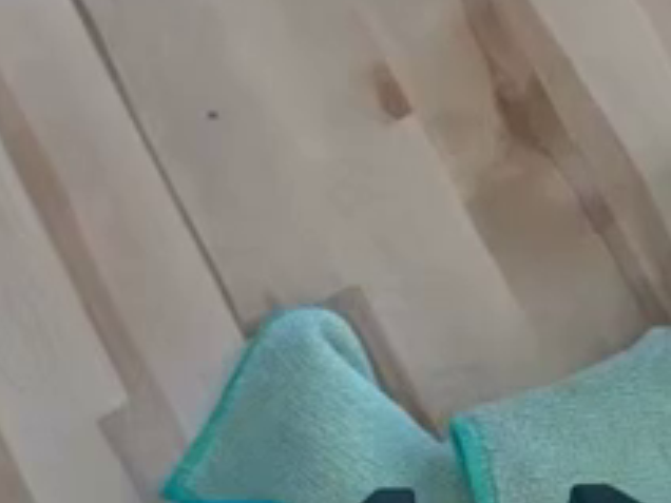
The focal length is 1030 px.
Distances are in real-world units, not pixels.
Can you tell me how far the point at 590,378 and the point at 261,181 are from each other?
13.3cm

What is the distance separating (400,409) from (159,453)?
8.5cm

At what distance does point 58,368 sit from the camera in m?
0.354

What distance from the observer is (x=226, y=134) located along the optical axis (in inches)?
14.38

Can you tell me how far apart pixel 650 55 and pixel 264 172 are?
140 mm

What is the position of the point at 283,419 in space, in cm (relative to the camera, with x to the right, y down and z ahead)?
(-1.6, 5.3, 32.0)

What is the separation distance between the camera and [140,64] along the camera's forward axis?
0.372 meters

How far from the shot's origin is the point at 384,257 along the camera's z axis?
35.3 cm

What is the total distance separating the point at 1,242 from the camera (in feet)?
1.194

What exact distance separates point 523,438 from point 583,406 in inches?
0.84

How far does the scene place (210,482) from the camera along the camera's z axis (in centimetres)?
33.7

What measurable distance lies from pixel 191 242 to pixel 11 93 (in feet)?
0.270

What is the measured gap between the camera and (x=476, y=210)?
1.161 ft

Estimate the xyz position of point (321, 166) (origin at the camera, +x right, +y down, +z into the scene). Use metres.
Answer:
(-0.004, -0.028, 0.361)

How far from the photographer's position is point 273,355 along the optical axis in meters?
0.331

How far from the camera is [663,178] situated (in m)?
0.351

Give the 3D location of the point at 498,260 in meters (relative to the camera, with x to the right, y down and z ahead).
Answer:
(0.056, 0.004, 0.350)

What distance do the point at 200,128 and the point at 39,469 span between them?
128 millimetres
